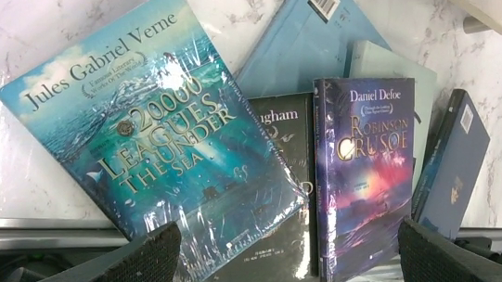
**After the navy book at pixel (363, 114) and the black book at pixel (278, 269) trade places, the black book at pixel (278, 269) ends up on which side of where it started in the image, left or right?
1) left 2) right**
2

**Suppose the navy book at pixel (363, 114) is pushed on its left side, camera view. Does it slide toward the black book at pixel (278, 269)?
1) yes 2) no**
2

